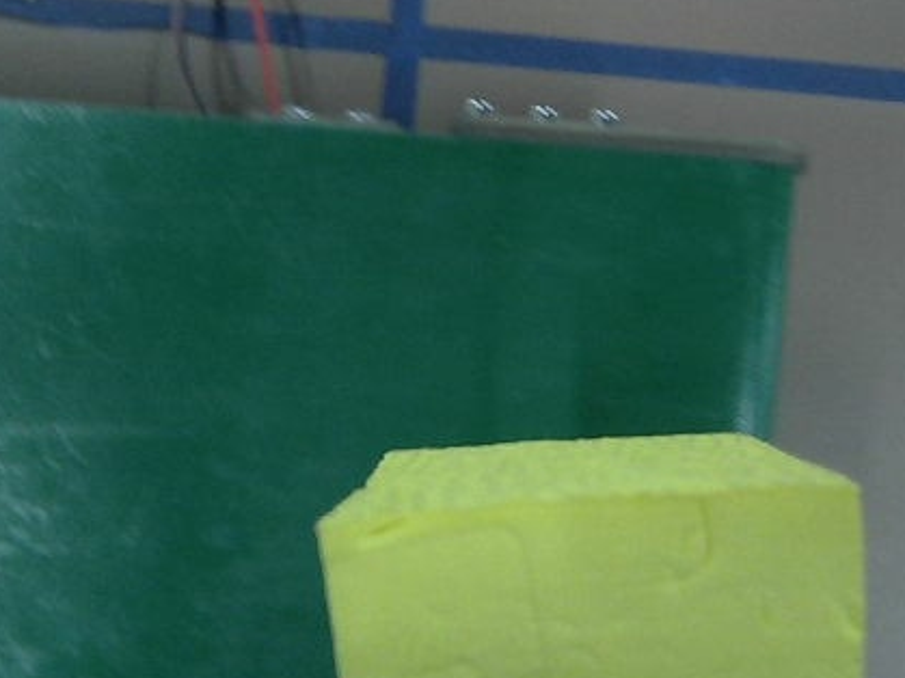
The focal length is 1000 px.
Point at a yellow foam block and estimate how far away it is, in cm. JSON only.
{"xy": [584, 625], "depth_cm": 11.9}
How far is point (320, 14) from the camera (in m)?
0.29
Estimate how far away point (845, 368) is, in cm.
29.1
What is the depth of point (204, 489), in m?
0.22
